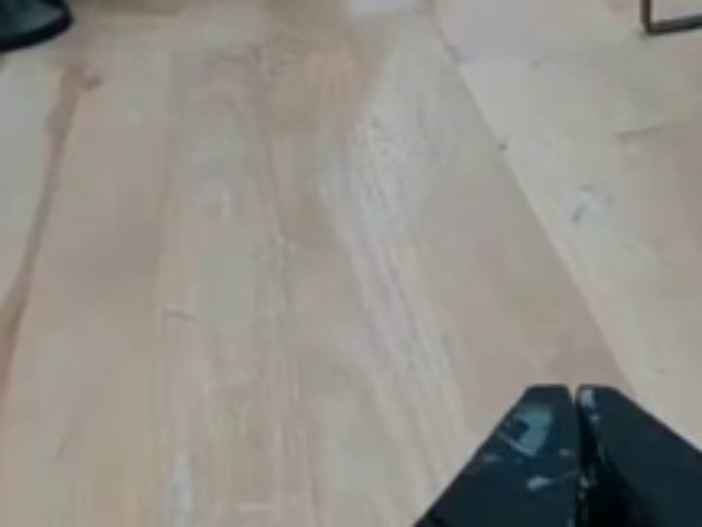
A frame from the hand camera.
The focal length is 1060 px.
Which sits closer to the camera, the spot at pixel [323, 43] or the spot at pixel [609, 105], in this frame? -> the spot at pixel [609, 105]
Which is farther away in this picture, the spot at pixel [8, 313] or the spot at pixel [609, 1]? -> the spot at pixel [609, 1]
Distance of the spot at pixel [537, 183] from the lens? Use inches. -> 16.1in
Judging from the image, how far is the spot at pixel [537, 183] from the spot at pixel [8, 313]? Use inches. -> 8.0in
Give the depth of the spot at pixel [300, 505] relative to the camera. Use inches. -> 11.2in
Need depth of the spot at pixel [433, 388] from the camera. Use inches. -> 12.4in
